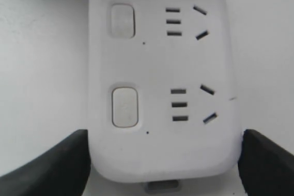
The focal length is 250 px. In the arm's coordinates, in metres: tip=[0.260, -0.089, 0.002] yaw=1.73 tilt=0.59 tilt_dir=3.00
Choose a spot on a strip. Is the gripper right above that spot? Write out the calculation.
Strip: at (160, 143)
Where the gripper would land: (167, 158)
Gap right in the image: about -0.006 m
Gap up in the image: about 0.007 m
Image right, in the arm's axes = (cos(yaw), sin(yaw)) = (cos(1.73), sin(1.73)) = (-0.159, 0.987)
Image up, in the arm's axes = (-sin(yaw), cos(yaw)) = (-0.987, -0.159)
Move = gap right * image right + gap up * image up = -0.006 * (-0.159, 0.987) + 0.007 * (-0.987, -0.159) = (-0.006, -0.007) m
Target = tip + move = (0.260, -0.089) + (-0.006, -0.007) = (0.254, -0.096) m
Length of the move = sqrt((-0.006)^2 + (-0.007)^2) = 0.009 m
Lined up (within 0.02 m)? 0.009 < 0.02, so yes
